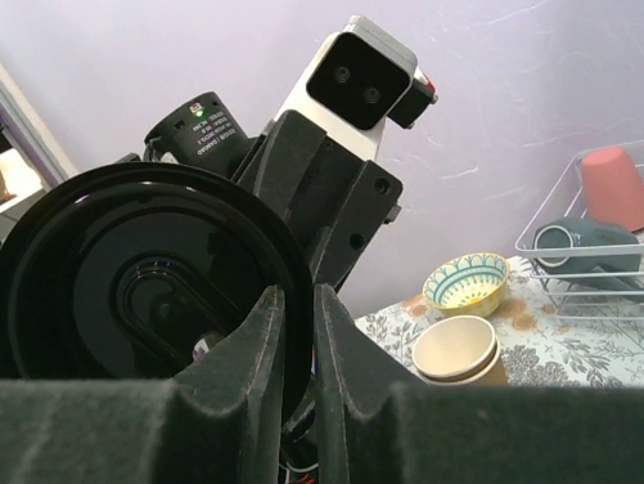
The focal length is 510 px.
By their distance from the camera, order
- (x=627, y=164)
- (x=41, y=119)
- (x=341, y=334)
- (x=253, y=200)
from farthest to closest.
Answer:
1. (x=41, y=119)
2. (x=627, y=164)
3. (x=253, y=200)
4. (x=341, y=334)

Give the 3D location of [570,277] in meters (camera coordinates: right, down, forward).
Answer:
(0.273, 0.039, 0.563)

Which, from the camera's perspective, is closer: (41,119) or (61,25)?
(61,25)

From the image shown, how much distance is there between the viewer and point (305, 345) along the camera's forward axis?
0.144 meters

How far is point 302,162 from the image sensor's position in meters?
0.222

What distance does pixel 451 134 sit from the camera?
0.764 meters

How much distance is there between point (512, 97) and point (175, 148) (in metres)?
0.593

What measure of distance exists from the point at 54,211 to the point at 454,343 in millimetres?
460

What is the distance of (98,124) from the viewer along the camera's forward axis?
77.9cm

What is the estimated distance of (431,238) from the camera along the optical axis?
0.832m

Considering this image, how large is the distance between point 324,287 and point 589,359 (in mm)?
525

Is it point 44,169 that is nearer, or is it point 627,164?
point 627,164

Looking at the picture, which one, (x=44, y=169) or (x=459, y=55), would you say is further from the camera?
(x=44, y=169)

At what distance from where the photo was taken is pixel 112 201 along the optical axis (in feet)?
0.447

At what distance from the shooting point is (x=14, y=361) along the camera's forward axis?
5.32 inches

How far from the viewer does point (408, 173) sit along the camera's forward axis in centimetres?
78.9

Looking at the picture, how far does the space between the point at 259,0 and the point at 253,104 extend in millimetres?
145

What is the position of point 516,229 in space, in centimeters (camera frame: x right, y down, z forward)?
(31.3, -2.0, 82.3)

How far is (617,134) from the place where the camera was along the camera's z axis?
76.0cm

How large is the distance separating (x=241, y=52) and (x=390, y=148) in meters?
0.263

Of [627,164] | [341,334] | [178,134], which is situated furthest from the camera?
[627,164]

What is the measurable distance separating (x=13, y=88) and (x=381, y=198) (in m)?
0.765

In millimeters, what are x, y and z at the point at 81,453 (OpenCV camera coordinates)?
(-15, 13, 31)
